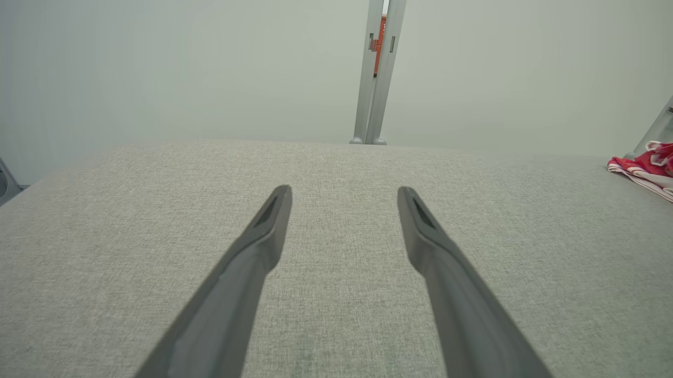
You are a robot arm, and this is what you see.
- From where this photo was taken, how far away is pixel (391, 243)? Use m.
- 0.223 meters
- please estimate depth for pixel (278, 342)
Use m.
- 0.154 meters
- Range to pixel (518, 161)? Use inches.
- 15.8 inches
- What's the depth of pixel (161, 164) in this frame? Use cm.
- 31.1 centimeters
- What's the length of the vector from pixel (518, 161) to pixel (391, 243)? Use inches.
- 12.3 inches
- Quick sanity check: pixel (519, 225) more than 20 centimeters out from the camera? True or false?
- True
